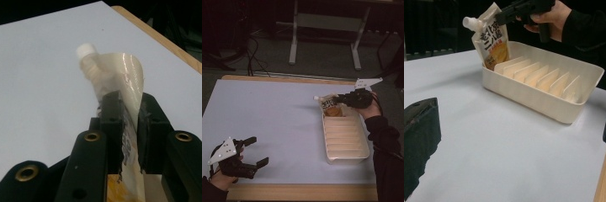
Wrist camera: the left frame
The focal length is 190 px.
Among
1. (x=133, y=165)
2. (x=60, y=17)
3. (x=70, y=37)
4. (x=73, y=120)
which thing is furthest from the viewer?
(x=60, y=17)

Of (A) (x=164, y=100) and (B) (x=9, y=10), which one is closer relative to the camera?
(A) (x=164, y=100)

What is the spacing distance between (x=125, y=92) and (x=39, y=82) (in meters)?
0.29

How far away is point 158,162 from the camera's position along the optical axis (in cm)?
7.9

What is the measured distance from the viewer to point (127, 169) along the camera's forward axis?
3.79 inches

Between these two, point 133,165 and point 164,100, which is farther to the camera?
point 164,100

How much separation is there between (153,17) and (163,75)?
133.5 cm

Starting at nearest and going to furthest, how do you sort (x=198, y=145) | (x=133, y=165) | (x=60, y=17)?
(x=198, y=145), (x=133, y=165), (x=60, y=17)

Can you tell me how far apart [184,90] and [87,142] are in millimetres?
284

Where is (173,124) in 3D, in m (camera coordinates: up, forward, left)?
(-0.034, 0.268, -0.104)

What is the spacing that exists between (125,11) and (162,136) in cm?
57.8

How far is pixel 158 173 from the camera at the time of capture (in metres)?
0.08

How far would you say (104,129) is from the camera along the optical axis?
7.9cm

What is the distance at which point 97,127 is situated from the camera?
3.44 inches

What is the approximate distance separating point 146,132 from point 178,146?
0.62 inches

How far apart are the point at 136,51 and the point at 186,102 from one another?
0.535ft

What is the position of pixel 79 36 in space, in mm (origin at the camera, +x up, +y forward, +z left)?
(161, 467, 53)

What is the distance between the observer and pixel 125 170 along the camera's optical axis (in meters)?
0.10

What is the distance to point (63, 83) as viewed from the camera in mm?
349

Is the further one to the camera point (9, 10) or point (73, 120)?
point (9, 10)

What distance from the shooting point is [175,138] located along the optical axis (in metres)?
0.07

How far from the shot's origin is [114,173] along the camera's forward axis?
8.2 cm

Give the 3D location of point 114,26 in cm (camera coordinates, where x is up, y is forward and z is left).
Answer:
(19.3, 48.3, -3.6)
